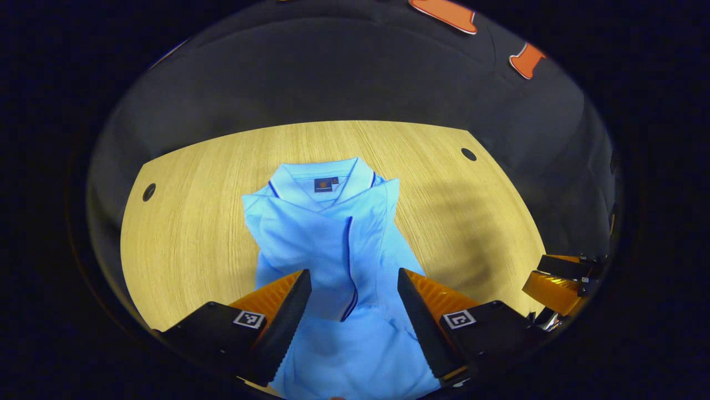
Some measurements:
Prompt: When you look at this picture and think about how far things are from the camera, which would you say is nearer, point (295,305) or point (282,96)? Reply in plain English.
Response: Point (295,305) is closer.

Prompt: how much further back is point (320,176) compared to point (427,285)
Reply in plain English.
Response: It's 0.189 metres farther away.

Prompt: Camera-to-point (452,220) range? Reply in plain English.
Response: It's 0.300 metres away.

Prompt: How much distance separates the camera from point (288,110)? Reply in plain English.
Response: Around 0.338 metres.

